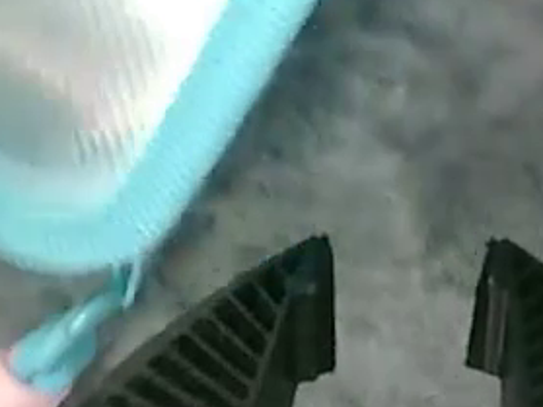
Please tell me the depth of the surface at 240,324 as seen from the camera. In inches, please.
Approximately 4.6 inches.
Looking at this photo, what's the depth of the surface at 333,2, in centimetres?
I'd estimate 14.5 centimetres.
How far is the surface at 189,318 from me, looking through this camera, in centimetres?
It's roughly 11.4 centimetres from the lens.
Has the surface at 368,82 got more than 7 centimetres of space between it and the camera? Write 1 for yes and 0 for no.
1
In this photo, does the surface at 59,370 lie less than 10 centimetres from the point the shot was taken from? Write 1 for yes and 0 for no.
0
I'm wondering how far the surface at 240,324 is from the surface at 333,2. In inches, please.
I'd say 2.3 inches.
